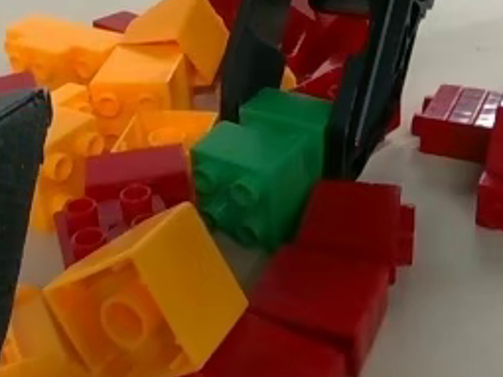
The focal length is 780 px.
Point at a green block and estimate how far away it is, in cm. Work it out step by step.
Position in the image: (251, 176)
Opposite edges: (194, 171), (304, 201)
Span in the image = sqrt((304 - 194)**2 + (201 - 171)**2) = 114 px
Actual span ~ 3.5 cm
Depth = focal length * actual span / span in the image = 780 * 3.5 / 114 = 23.9 cm
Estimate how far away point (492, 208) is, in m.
0.251
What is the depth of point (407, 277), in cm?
23.9
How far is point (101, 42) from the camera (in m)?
0.328
